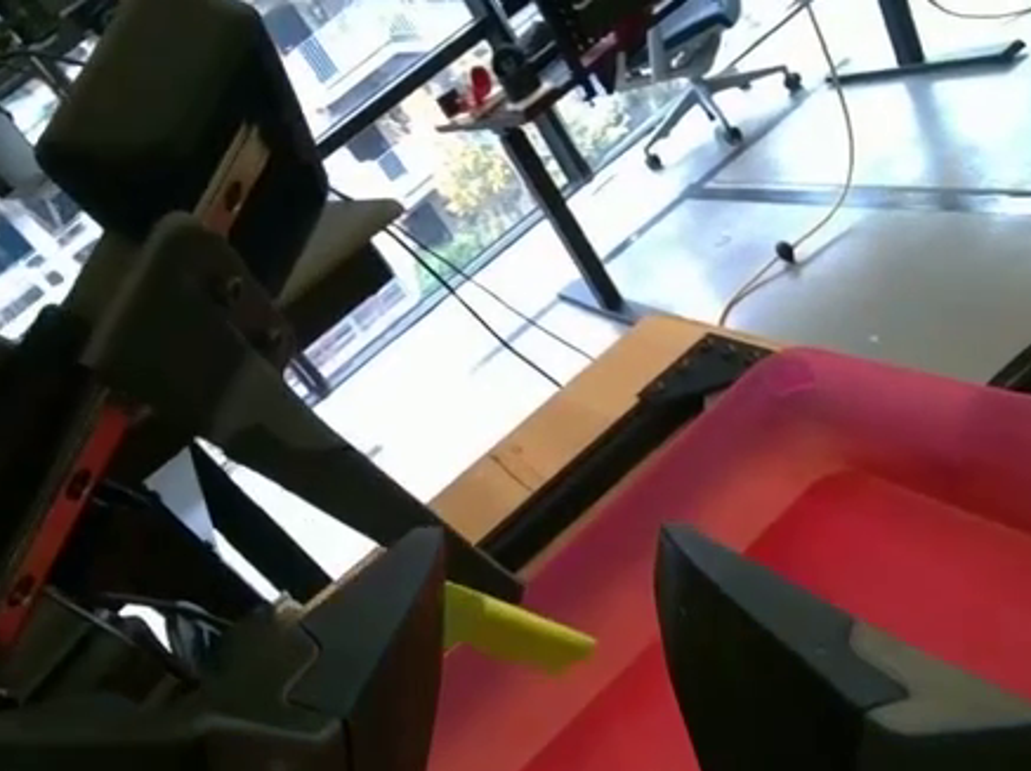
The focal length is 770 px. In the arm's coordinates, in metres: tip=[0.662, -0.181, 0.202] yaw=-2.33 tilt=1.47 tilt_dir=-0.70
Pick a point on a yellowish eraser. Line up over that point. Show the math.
Yellowish eraser: pixel (489, 625)
Spot straight below the gripper: below the picture
Offset right in the picture ≈ -0.023 m
Offset up in the picture ≈ 0.014 m
Picture right, in the arm's axes = (cos(yaw), sin(yaw)) = (cos(-2.33), sin(-2.33)) = (-0.688, -0.725)
Picture up, in the arm's axes = (-sin(yaw), cos(yaw)) = (0.725, -0.688)
Move = offset right × picture right + offset up × picture up = -0.023 × (-0.688, -0.725) + 0.014 × (0.725, -0.688) = (0.026, 0.007) m
New position = tip + move = (0.662, -0.181) + (0.026, 0.007) = (0.688, -0.174) m
Length of the move = √(0.026² + 0.007²) = 0.027 m
Lined up already (within 0.02 m)? 0.027 ≥ 0.02, so no
